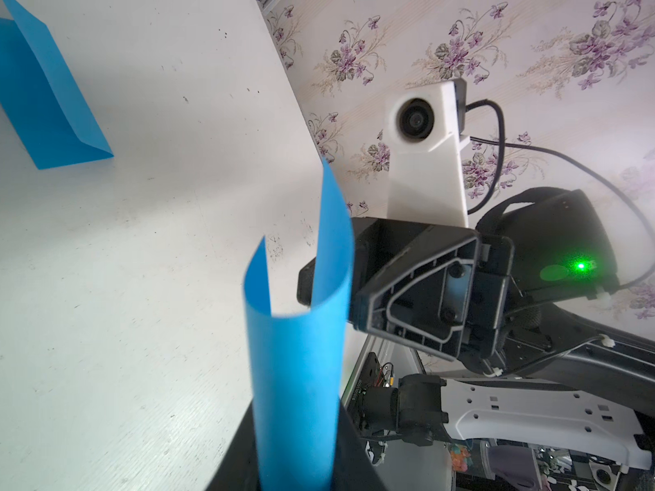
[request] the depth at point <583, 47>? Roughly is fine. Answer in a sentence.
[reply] The distance from the camera to point <583, 47> is 513 mm.
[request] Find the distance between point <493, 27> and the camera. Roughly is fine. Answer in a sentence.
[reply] Seen from the camera, point <493, 27> lies at a depth of 536 mm.
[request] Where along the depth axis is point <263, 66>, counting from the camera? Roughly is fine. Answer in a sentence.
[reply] In camera coordinates, point <263, 66> has a depth of 511 mm.
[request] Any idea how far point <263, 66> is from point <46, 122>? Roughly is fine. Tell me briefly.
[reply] Straight-line distance, point <263, 66> to point <46, 122>: 395 mm.
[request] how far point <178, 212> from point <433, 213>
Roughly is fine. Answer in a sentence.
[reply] The direct distance between point <178, 212> and point <433, 213> works out to 260 mm.
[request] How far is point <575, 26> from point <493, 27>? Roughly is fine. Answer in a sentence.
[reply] Between point <575, 26> and point <493, 27>, the distance is 120 mm.
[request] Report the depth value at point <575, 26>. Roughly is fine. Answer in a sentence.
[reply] The photo places point <575, 26> at a depth of 506 mm.
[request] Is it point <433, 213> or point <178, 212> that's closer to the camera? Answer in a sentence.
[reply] Depth-wise, of point <433, 213> and point <178, 212>, the nearer is point <433, 213>.
